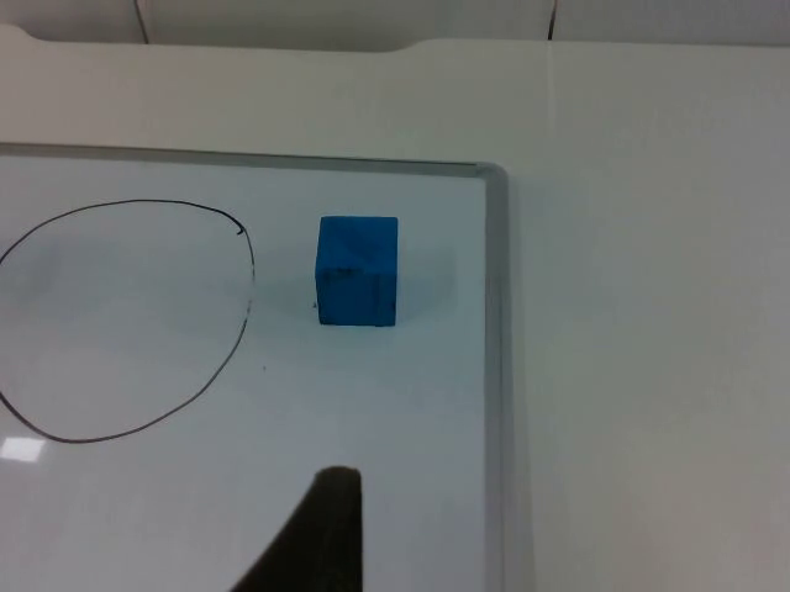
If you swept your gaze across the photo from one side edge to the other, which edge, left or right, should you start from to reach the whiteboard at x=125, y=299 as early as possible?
Left.
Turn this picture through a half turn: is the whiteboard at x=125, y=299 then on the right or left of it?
Right.
